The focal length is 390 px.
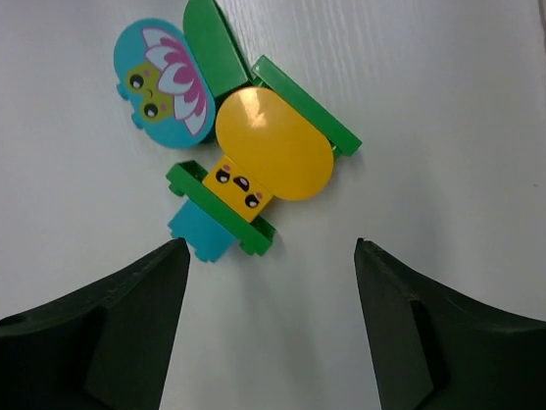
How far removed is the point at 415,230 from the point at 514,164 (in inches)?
2.56

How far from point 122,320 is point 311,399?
0.615 ft

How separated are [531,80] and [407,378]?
0.188 metres

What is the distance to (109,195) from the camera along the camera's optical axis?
0.229m

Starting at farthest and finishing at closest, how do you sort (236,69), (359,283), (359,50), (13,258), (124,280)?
(13,258), (359,50), (236,69), (359,283), (124,280)

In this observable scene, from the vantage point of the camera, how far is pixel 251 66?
209mm

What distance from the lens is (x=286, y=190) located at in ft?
0.624

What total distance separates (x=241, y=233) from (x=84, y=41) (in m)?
0.138

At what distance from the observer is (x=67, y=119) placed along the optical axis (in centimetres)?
22.3

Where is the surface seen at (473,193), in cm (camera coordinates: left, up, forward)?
(-11.4, 0.6, 21.2)

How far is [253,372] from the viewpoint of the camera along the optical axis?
9.55 inches

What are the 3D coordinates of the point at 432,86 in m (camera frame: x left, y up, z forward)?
(-0.087, 0.064, 0.204)

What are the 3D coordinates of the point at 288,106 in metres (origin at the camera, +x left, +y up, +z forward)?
(-0.008, 0.047, 0.183)

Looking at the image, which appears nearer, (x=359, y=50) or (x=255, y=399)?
(x=359, y=50)

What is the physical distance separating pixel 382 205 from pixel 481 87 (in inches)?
3.25

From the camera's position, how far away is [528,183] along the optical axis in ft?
0.684

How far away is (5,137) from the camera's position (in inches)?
8.95

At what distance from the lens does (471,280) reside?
221 mm

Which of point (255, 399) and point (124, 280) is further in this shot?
point (255, 399)

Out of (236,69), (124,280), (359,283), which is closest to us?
(124,280)

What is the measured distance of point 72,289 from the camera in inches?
9.52

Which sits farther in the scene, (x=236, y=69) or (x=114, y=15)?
(x=114, y=15)

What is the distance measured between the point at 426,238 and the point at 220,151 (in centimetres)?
12.9
